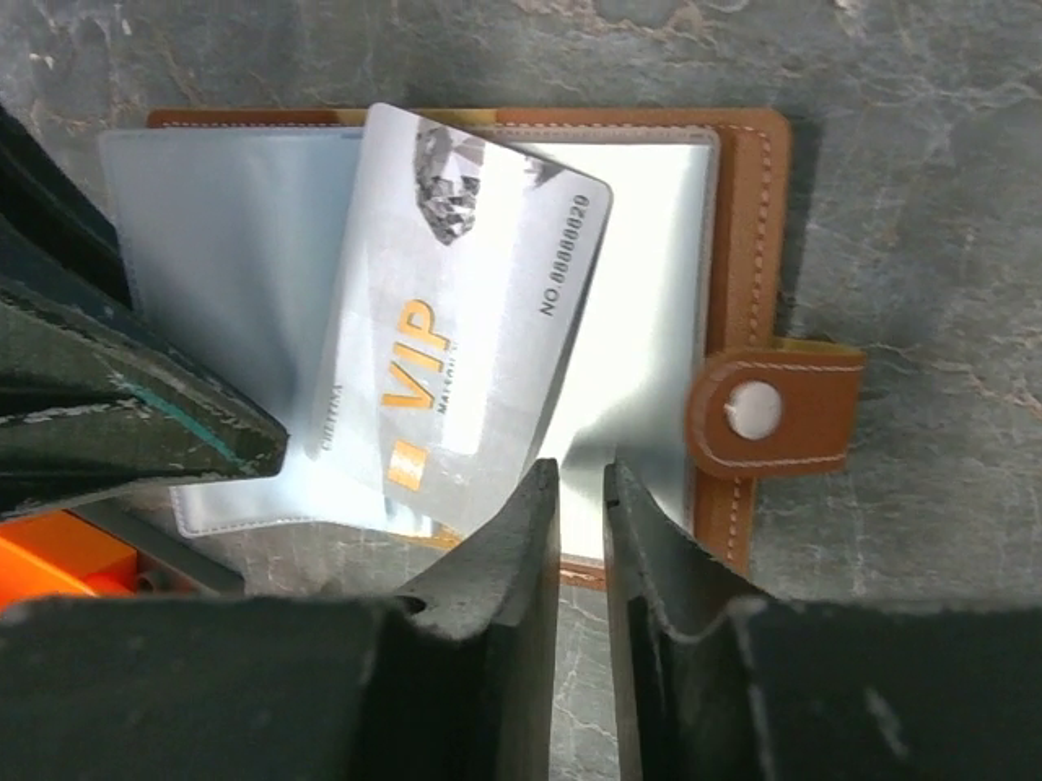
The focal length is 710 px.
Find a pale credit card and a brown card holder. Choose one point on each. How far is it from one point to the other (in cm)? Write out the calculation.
Pale credit card: pixel (474, 218), depth ≈ 14.1 cm
Brown card holder: pixel (792, 378), depth ≈ 11.0 cm
Difference across the image ≈ 6.4 cm
Depth difference = 14.1 − 11.0 = 3.1 cm
Total distance = √(difference across the image² + depth difference²) = √(6.4² + 3.1²) = 7.1 cm
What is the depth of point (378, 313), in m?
0.153
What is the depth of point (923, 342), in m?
0.130
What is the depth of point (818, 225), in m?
0.132
